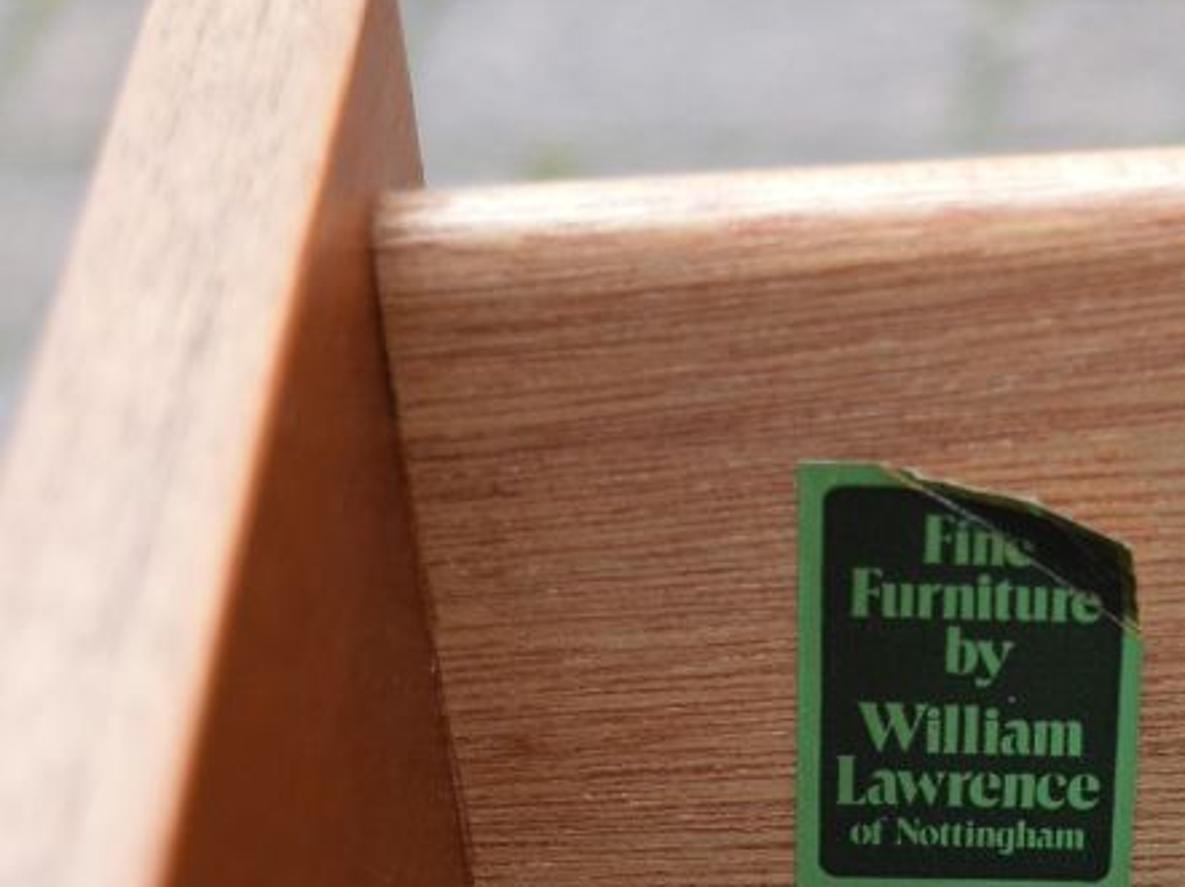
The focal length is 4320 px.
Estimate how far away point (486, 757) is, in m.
0.610
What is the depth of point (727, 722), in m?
0.608
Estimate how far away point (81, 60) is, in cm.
152.2
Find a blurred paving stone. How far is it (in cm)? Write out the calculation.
Position in the image: (690, 76)
Opposite edges: (422, 92), (963, 60)
Size in pixels = √((963 - 422)² + (92 - 60)²) = 542 px
True size ≈ 19.0 cm
Depth = focal length · true size / size in pixels = 4320 · 19.0 / 542 = 151.4 cm
